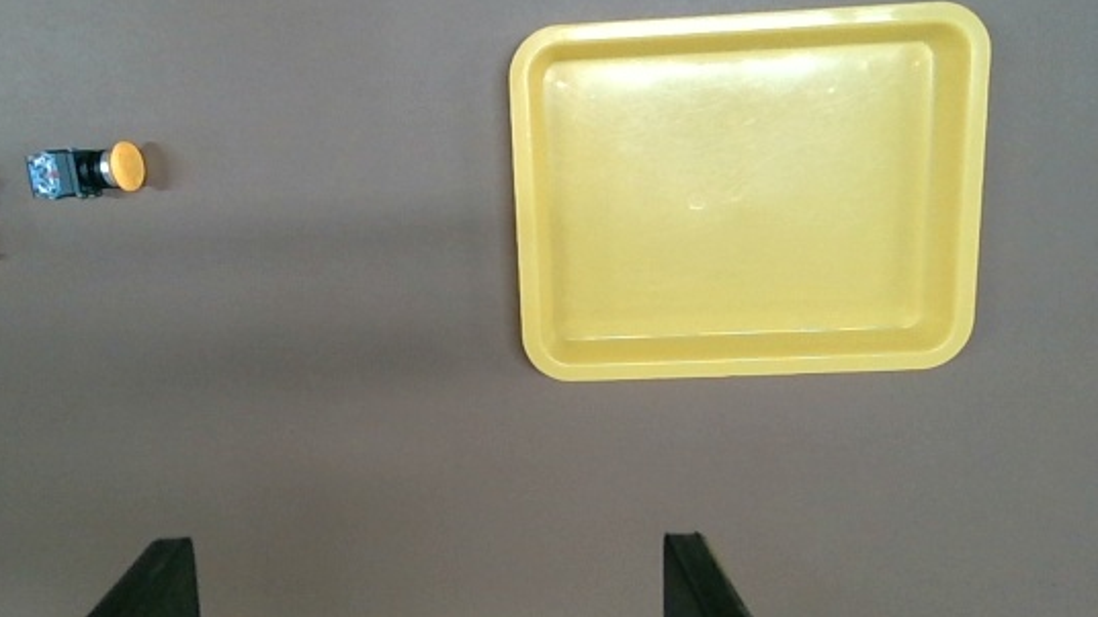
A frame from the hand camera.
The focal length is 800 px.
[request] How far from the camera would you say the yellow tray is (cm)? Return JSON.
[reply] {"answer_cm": 59.8}
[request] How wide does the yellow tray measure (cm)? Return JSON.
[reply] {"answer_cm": 33.2}
